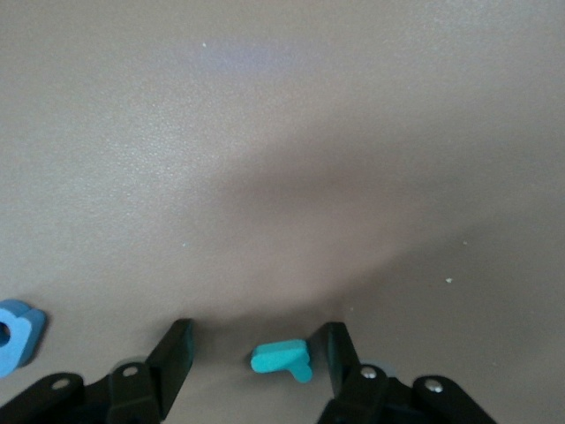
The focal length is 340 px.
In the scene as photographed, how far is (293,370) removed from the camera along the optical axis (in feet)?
0.478

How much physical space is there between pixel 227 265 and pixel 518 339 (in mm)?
134

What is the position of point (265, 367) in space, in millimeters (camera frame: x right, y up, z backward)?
(-8, -66, -145)

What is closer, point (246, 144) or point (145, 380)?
point (145, 380)

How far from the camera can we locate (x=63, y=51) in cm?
13.8

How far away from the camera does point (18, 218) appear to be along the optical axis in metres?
0.146

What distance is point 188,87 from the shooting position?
0.455ft

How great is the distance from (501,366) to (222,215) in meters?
0.143

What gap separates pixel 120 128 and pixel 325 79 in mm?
87

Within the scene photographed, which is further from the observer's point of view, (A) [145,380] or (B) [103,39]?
(B) [103,39]

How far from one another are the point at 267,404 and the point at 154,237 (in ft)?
0.302

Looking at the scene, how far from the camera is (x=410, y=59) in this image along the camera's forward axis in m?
0.136

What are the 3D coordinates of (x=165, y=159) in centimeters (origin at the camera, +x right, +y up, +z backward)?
(-5.0, 2.3, -14.3)

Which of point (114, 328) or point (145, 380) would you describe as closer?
point (145, 380)

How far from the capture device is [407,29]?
13.5 centimetres

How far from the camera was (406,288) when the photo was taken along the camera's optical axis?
0.149 m

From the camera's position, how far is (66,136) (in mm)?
142

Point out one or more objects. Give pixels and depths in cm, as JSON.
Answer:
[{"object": "small blue letter", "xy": [16, 336], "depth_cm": 14.4}]
